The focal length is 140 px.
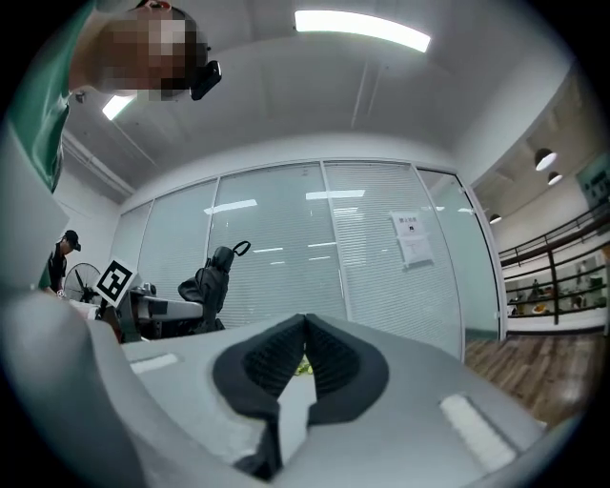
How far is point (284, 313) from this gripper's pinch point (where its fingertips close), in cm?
96.5

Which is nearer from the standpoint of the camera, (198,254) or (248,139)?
(198,254)

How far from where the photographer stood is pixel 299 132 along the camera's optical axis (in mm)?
1595

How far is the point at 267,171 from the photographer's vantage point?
4.518 feet

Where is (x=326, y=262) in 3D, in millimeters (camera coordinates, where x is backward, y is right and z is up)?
(-1061, 159, -143)

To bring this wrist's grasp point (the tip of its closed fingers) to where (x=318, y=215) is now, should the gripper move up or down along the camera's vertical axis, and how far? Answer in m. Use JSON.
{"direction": "up", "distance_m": 0.284}

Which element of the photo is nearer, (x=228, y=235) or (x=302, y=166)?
(x=228, y=235)

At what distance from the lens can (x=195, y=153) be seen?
5.250 feet

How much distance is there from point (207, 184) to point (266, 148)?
0.810 metres

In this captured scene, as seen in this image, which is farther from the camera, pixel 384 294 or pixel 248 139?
pixel 248 139

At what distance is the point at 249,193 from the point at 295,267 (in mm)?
845

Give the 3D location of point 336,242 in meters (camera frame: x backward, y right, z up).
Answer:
(-1.104, 0.247, 0.007)

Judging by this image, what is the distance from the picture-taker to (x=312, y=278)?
1.027 metres

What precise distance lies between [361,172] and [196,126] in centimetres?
269.8

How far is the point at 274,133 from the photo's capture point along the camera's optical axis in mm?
1608

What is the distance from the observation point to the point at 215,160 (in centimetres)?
150.6

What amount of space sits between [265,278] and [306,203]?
28.02 inches

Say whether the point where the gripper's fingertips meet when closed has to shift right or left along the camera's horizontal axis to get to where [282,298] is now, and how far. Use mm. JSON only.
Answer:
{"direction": "left", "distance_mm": 155}

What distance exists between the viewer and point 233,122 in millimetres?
1757

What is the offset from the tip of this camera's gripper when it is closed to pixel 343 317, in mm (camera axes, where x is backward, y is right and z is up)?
(-823, 277, -471)

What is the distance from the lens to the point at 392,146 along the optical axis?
4.975ft

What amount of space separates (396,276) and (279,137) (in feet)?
6.551

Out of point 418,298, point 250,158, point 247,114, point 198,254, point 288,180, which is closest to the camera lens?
point 418,298

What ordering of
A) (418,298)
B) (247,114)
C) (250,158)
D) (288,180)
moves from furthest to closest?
(247,114)
(250,158)
(288,180)
(418,298)

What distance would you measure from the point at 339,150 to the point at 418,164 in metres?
1.056

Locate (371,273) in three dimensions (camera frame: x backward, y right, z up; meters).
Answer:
(-1.029, 0.503, -0.226)

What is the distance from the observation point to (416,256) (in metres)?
1.053
